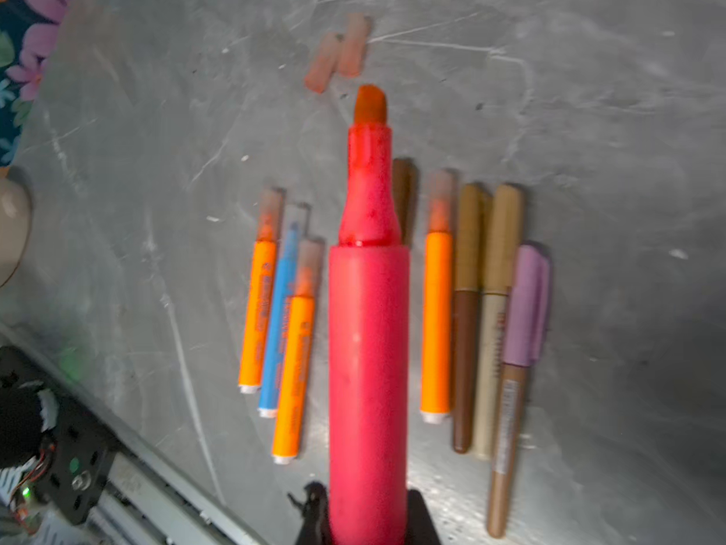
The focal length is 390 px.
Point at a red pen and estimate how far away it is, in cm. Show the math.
Position in the image: (371, 252)
Edges: (329, 367), (407, 367)
Apparent span = 407 - 329 = 78 px
Real span ≈ 1.4 cm
Distance from the camera = focal length * real span / apparent span = 390 * 1.4 / 78 = 7.0 cm
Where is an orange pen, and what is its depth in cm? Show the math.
Position in the image: (258, 308)
Edges: (248, 393), (272, 188)
Apparent span = sqrt((272 - 248)^2 + (393 - 188)^2) = 206 px
Real span ≈ 13.6 cm
Distance from the camera = focal length * real span / apparent span = 390 * 13.6 / 206 = 25.7 cm
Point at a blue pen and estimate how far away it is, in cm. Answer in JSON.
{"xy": [297, 215], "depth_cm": 27.2}
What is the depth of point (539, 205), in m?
0.21
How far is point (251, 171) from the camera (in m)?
0.30
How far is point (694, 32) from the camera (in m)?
0.20
